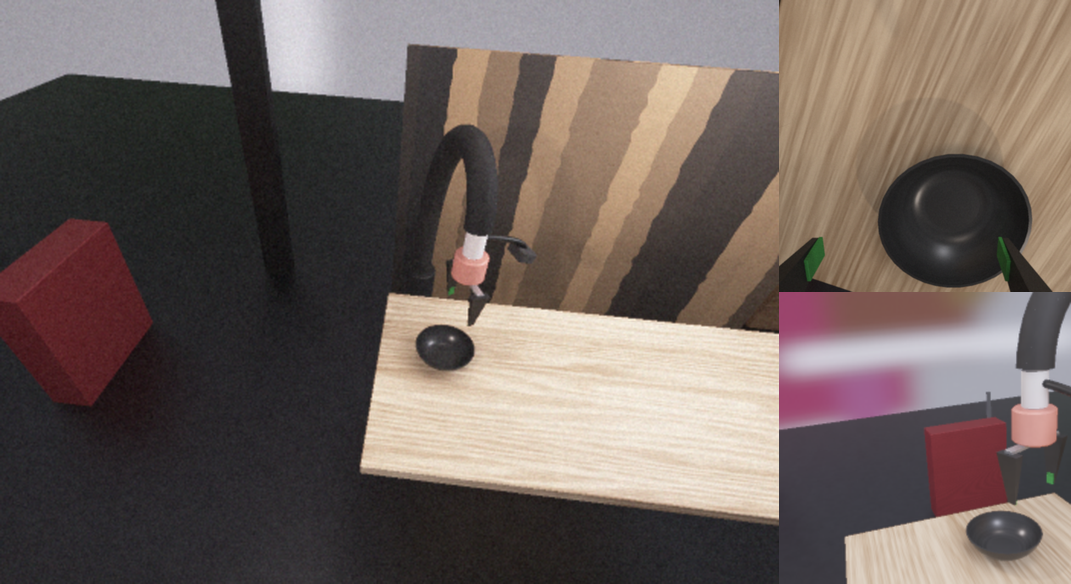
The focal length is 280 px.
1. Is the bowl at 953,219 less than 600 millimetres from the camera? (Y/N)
Y
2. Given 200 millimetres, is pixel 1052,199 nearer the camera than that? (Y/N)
N
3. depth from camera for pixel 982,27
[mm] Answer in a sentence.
It's 242 millimetres away.
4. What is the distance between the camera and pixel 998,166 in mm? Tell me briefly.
Roughly 237 millimetres from the viewpoint.
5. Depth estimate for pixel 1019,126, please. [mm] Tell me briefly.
Looks like 268 millimetres.
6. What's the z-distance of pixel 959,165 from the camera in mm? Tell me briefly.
Depth: 270 millimetres.
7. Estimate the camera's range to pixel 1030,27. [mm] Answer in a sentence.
It's roughly 241 millimetres from the lens.
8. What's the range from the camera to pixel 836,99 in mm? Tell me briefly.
266 millimetres or so.
